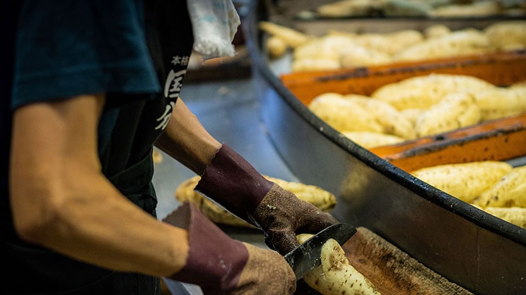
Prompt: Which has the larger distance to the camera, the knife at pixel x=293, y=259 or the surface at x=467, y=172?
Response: surface at x=467, y=172

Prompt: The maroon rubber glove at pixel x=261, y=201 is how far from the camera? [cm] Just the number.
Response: 119.8

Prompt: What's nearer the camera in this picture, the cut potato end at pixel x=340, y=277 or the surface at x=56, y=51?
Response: surface at x=56, y=51

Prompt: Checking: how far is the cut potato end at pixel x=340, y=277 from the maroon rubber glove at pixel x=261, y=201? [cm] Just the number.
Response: 17.3

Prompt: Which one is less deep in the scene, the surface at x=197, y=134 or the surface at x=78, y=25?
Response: surface at x=78, y=25

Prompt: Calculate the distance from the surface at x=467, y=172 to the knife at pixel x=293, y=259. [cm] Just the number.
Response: 46.5

